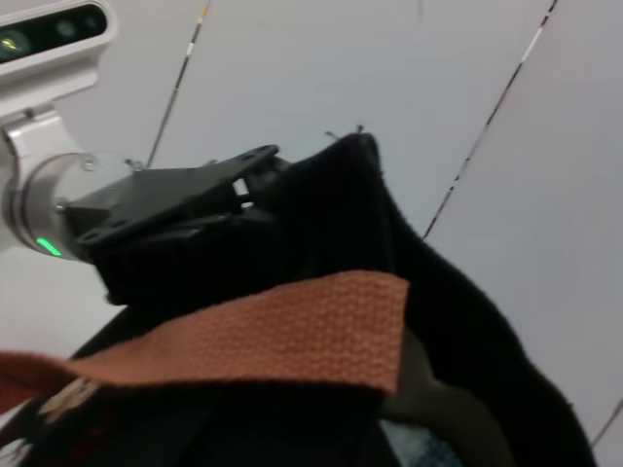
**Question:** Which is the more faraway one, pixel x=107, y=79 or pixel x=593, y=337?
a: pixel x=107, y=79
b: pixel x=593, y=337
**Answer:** b

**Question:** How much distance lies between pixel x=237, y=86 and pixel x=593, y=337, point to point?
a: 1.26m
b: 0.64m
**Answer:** b

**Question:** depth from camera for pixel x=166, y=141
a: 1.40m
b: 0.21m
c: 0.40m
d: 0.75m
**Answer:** d

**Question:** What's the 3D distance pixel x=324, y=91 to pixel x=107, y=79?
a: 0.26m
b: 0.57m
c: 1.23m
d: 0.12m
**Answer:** a

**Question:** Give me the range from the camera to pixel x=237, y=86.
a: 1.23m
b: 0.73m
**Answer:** b

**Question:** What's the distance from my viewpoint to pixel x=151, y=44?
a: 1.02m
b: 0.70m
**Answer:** b

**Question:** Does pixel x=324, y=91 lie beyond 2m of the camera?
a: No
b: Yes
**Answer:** a

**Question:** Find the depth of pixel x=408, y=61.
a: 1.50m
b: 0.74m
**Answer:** b

